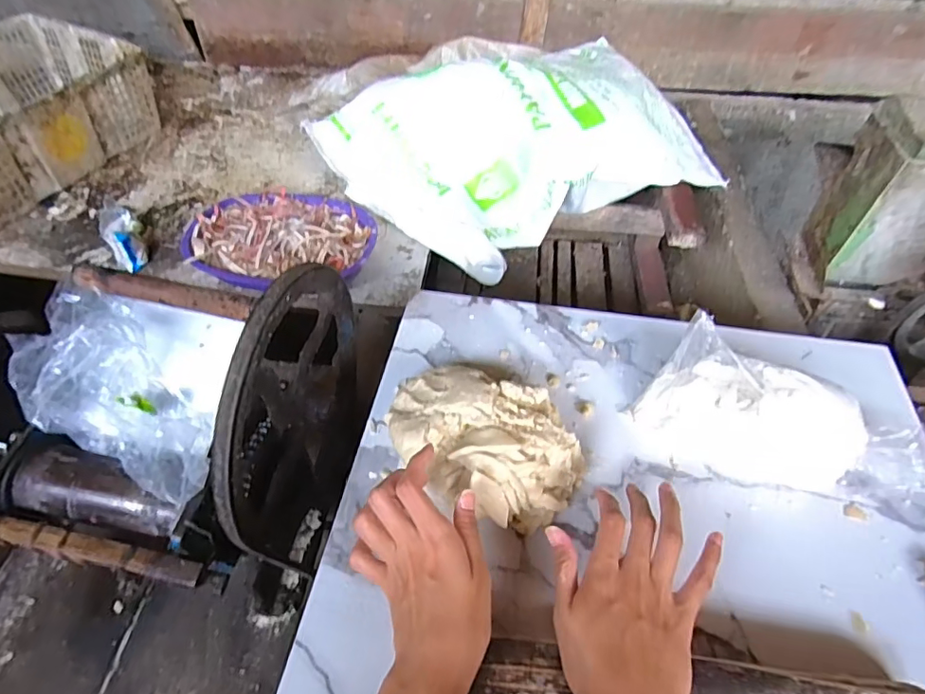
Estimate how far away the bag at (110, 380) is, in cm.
44.5
